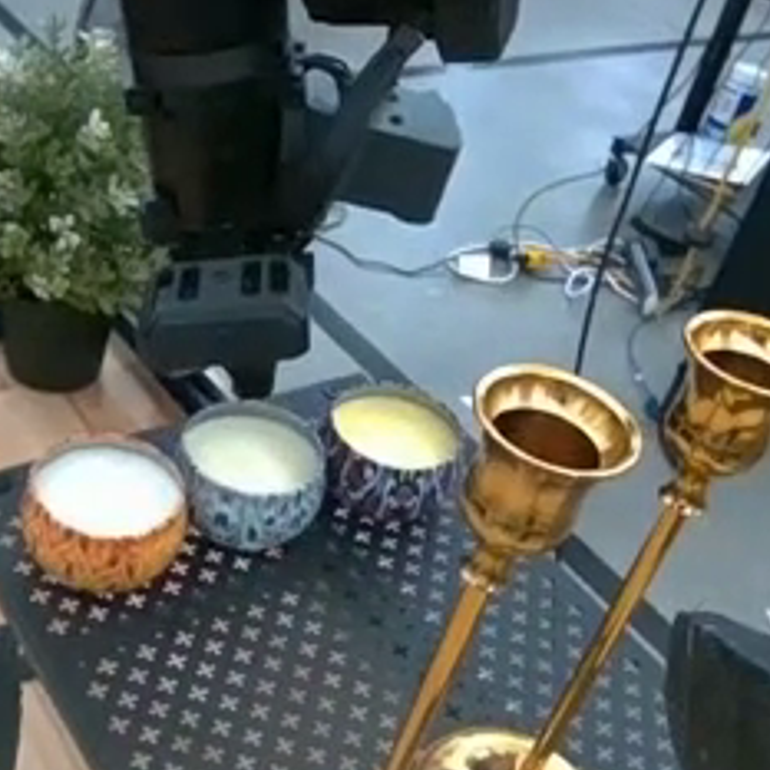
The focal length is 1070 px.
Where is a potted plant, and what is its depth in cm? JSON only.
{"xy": [14, 173], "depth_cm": 57.9}
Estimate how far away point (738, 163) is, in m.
2.638
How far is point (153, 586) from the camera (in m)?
0.417
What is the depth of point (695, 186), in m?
2.684
